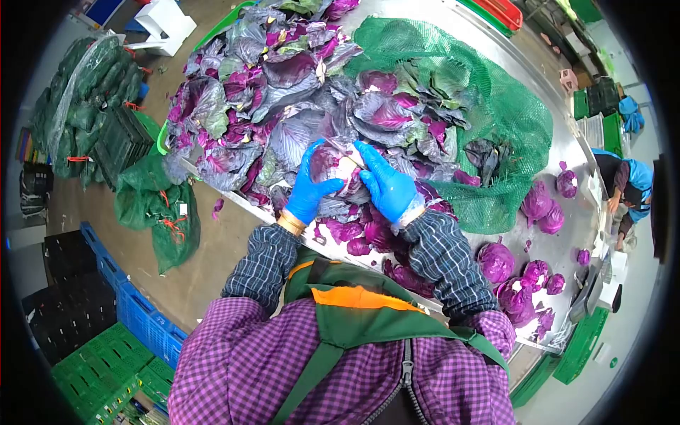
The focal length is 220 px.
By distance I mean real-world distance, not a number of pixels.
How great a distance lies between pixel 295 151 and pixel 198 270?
4.420 ft

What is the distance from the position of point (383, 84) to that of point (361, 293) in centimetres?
49.4

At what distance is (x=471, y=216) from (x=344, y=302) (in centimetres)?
41.5

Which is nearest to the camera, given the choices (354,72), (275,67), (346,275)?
(346,275)

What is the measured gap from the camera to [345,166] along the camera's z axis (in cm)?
35.3

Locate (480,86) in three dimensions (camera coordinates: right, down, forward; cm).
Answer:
(36.8, -31.7, 40.1)

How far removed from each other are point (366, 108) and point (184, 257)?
54.04 inches

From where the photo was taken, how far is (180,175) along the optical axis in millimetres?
654

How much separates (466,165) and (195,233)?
59.92 inches

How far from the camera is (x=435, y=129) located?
48.3 centimetres

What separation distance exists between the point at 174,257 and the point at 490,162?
1623 millimetres

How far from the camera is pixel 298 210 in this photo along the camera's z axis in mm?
394

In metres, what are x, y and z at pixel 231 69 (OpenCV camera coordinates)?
(-0.291, -0.386, 0.453)

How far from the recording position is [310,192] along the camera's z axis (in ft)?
1.240

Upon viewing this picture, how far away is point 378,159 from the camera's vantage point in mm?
348

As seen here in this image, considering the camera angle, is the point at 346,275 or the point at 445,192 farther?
the point at 445,192

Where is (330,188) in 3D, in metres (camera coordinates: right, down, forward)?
(-0.011, -0.035, 0.358)

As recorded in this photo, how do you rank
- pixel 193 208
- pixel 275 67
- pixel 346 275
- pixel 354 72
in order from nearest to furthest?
pixel 346 275
pixel 275 67
pixel 354 72
pixel 193 208

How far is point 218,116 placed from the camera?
1.523 feet

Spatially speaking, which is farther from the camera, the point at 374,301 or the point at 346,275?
the point at 346,275

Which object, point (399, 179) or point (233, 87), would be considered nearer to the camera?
point (399, 179)

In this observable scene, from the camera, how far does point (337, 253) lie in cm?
53.4

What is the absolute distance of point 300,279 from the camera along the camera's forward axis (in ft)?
1.464
